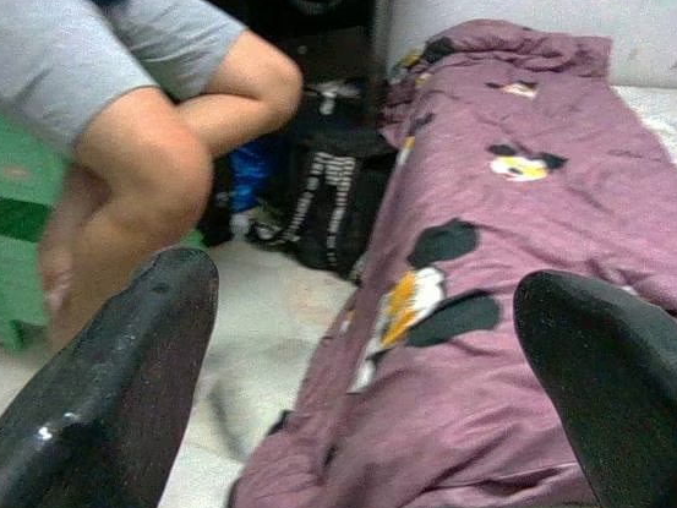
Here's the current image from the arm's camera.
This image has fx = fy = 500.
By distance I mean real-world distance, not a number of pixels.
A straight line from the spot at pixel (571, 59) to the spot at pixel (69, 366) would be 1480 mm long.
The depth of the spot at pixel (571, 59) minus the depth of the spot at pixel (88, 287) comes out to 606 mm.
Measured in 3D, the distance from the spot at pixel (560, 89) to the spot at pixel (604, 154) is 404 mm.
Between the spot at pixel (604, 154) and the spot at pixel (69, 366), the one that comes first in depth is the spot at pixel (69, 366).
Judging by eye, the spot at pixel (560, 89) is 1176 mm from the camera.
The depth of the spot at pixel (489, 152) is 856 mm.
